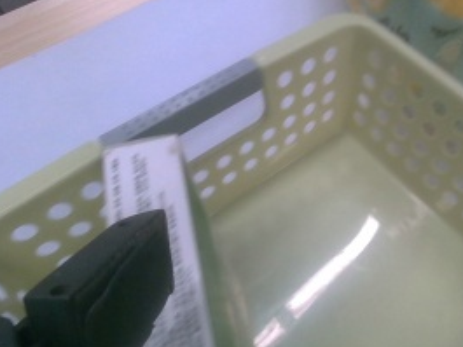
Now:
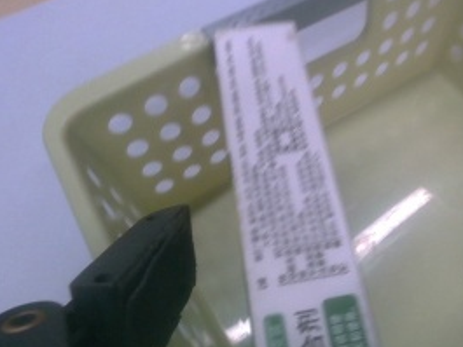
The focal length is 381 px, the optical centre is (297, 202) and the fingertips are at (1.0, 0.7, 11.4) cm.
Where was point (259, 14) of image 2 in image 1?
[152, 121]
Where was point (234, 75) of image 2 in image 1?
[119, 194]
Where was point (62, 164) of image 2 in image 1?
out of view
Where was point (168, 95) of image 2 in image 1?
[71, 200]
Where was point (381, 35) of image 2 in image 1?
[283, 114]
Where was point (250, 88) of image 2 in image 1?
[133, 205]
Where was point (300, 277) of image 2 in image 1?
out of view
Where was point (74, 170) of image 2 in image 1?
out of view
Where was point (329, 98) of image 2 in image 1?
[242, 171]
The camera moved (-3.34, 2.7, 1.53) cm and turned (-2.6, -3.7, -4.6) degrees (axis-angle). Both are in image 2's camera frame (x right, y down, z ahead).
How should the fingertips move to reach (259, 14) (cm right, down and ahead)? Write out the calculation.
Match in image 1: (152, 121)
Lens distortion: small
With the camera's turn undone = (152, 121) rotated by (2.6, 3.7, 4.6) degrees = (186, 94)
Disparity in y = 94 − 14 = 80 px
Pixels from centre = 94 − 202 = -108 px
Depth = (focal length × move down − pixels from centre × move ahead) ÷ disparity = (381 × 2.7 − (-108) × 1.53) ÷ 80 = (1028.7 − (-165.24)) ÷ 80 = 1193.94 ÷ 80 = 14.9 cm
Right of the camera = (x − centre x) × depth ÷ focal length = (259 − 297) × 14.9 ÷ 381 = -1.5 cm
Down from the camera = (y − centre y) × depth ÷ focal length = (14 − 202) × 14.9 ÷ 381 = -7.4 cm
From the fingertips = (right, down, depth) − fingertips = (-1.5, -7.4, 14.9) − (1.0, 0.7, 11.4) = (-2.5, -8.1, 3.5) cm
Would closing now pinch that exact spot? no
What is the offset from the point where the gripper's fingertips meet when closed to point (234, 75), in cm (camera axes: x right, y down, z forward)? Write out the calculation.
Match in image 1: (119, 194)
Lens distortion: small
With the camera's turn undone = (119, 194) rotated by (2.6, 3.7, 4.6) degrees = (150, 164)
Disparity in y = 164 − 75 = 89 px
Pixels from centre = 164 − 202 = -38 px
Depth = (focal length × move down − pixels from centre × move ahead) ÷ disparity = (381 × 2.7 − (-38) × 1.53) ÷ 89 = (1028.7 − (-58.14)) ÷ 89 = 1086.84 ÷ 89 = 12.2 cm
Right of the camera = (x − centre x) × depth ÷ focal length = (234 − 297) × 12.2 ÷ 381 = -2.0 cm
Down from the camera = (y − centre y) × depth ÷ focal length = (75 − 202) × 12.2 ÷ 381 = -4.1 cm
From the fingertips = (right, down, depth) − fingertips = (-2.0, -4.1, 12.2) − (1.0, 0.7, 11.4) = (-3.0, -4.8, 0.8) cm
Would closing now pinch that exact spot? no
